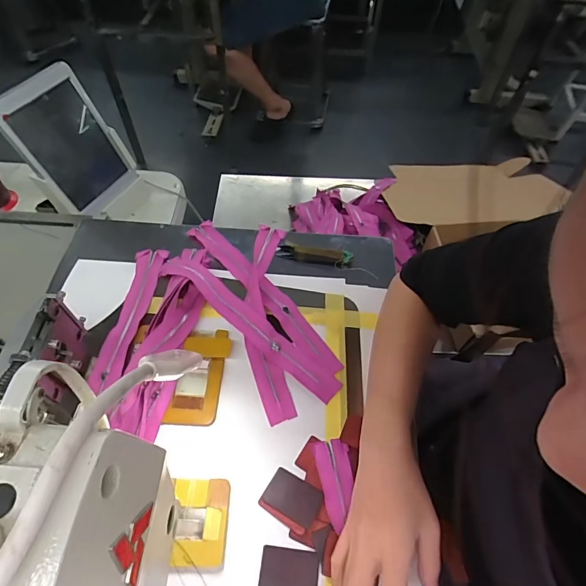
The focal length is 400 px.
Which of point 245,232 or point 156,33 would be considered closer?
point 245,232

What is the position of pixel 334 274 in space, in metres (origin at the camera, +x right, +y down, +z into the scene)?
(0.057, -0.026, 0.549)

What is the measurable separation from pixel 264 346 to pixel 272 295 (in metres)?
0.074

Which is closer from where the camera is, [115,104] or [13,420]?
[13,420]

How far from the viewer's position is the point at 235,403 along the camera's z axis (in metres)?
0.438

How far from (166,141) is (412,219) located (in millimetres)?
1239

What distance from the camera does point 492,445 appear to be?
14.25 inches

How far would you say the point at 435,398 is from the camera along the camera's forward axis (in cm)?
59.1

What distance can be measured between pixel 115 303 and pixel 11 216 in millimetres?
244

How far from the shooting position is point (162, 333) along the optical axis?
448 mm

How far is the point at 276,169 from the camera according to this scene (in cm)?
208.9

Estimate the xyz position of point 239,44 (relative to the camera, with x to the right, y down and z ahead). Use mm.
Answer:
(-292, -1349, 2155)

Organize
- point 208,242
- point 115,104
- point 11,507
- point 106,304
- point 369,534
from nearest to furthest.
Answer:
point 11,507
point 369,534
point 106,304
point 208,242
point 115,104

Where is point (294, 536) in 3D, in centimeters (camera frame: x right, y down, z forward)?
(0.1, 22.7, 37.0)

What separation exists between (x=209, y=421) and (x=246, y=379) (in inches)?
2.37

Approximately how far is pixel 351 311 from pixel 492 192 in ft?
3.014

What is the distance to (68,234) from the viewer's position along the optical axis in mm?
574

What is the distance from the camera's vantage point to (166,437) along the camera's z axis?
0.413 metres

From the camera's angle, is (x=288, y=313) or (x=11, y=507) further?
(x=288, y=313)

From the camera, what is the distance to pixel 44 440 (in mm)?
170

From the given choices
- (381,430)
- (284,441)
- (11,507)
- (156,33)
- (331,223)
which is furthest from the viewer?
(156,33)

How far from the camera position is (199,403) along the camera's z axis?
1.432 feet

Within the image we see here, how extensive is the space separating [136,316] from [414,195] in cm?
95.6
